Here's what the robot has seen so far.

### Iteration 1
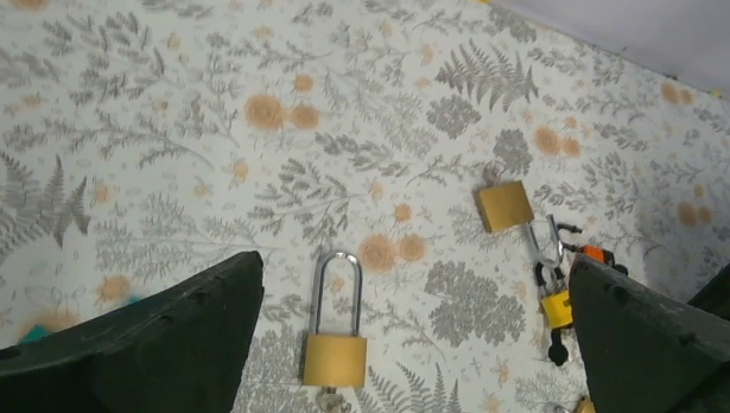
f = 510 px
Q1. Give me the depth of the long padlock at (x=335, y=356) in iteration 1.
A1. The depth of the long padlock at (x=335, y=356) in iteration 1 is 467 mm.


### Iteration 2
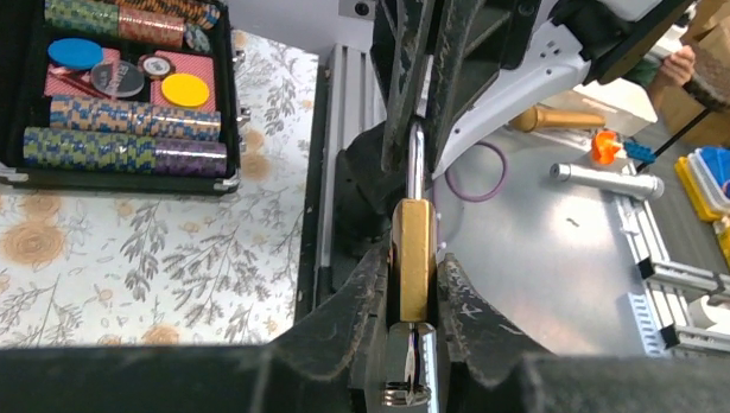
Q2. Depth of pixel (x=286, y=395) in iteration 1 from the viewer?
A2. The distance from the camera to pixel (x=286, y=395) in iteration 1 comes out to 463 mm.


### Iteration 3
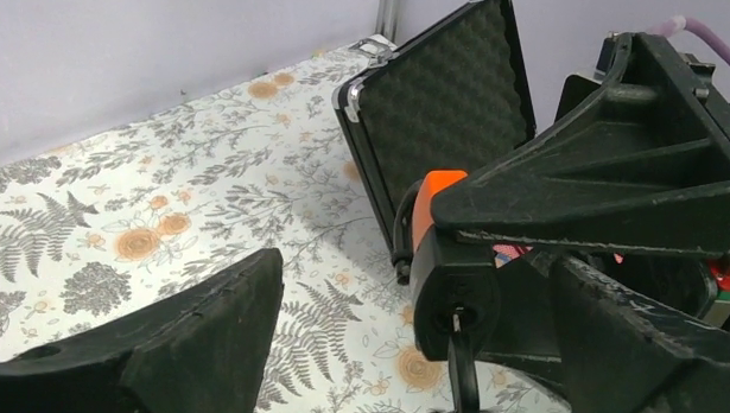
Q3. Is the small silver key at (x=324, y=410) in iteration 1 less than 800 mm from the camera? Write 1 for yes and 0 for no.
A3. 1

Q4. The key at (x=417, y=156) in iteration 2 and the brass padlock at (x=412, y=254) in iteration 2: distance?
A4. The real-world distance between the key at (x=417, y=156) in iteration 2 and the brass padlock at (x=412, y=254) in iteration 2 is approximately 29 mm.

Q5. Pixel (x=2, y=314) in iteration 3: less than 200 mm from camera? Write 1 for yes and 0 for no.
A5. 0

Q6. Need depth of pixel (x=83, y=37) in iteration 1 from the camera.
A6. Relative to the camera, pixel (x=83, y=37) in iteration 1 sits at a depth of 487 mm.

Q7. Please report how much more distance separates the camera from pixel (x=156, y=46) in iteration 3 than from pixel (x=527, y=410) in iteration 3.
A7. The offset in depth of pixel (x=156, y=46) in iteration 3 relative to pixel (x=527, y=410) in iteration 3 is 183 mm.

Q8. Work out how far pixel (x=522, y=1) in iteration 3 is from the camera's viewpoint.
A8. Pixel (x=522, y=1) in iteration 3 has a depth from the camera of 679 mm.

